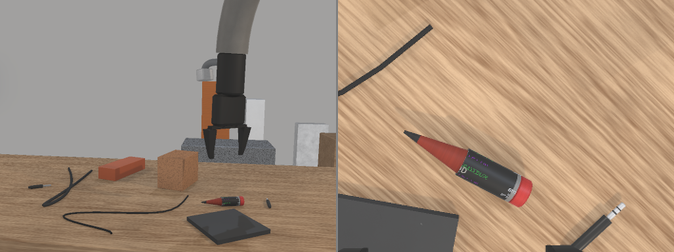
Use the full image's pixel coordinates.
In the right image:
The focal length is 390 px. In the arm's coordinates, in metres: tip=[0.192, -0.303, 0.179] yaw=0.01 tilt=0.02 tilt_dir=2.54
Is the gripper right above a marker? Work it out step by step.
Marker: pixel (478, 170)
Going straight down, the gripper lands at: (459, 178)
Error right in the picture: about 0.012 m
Error up in the picture: about 0.010 m
Picture right, in the arm's axes = (cos(yaw), sin(yaw)) = (cos(0.01), sin(0.01)) = (1.000, 0.010)
Picture up, in the arm's axes = (-sin(yaw), cos(yaw)) = (-0.010, 1.000)
Move = error right * picture right + error up * picture up = 0.012 * (1.000, 0.010) + 0.010 * (-0.010, 1.000) = (0.012, 0.010) m
Goal = tip + move = (0.192, -0.303) + (0.012, 0.010) = (0.204, -0.293) m
Length of the move = sqrt(0.012^2 + 0.010^2) = 0.016 m
Lined up (within 0.02 m)? 0.016 < 0.02, so yes
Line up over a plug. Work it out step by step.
Plug: pixel (596, 228)
Going straight down, the gripper lands at: (459, 178)
Error right in the picture: about 0.088 m
Error up in the picture: about -0.032 m
Picture right, in the arm's axes = (cos(yaw), sin(yaw)) = (cos(0.01), sin(0.01)) = (1.000, 0.010)
Picture up, in the arm's axes = (-sin(yaw), cos(yaw)) = (-0.010, 1.000)
Move = error right * picture right + error up * picture up = 0.088 * (1.000, 0.010) + (-0.032) * (-0.010, 1.000) = (0.088, -0.031) m
Goal = tip + move = (0.192, -0.303) + (0.088, -0.031) = (0.280, -0.334) m
Length of the move = sqrt(0.088^2 + (-0.031)^2) = 0.093 m
Lined up before moving (within 0.02 m)? 0.093 >= 0.02, so no
